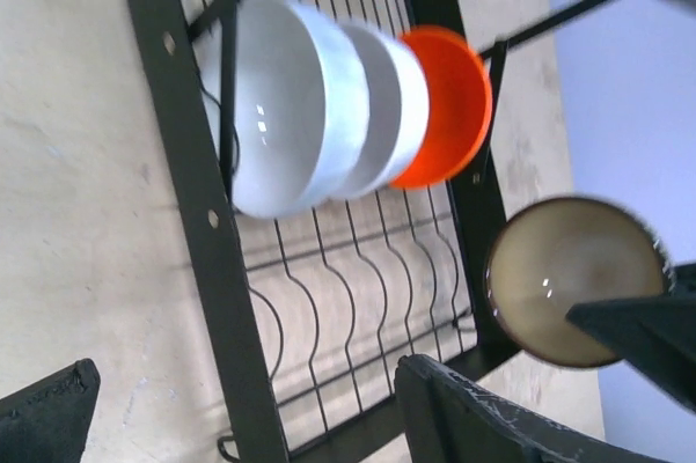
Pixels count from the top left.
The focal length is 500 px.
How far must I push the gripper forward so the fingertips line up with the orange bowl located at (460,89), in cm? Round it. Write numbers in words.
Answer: twenty-six centimetres
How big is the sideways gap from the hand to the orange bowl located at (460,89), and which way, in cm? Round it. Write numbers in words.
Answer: right by fourteen centimetres
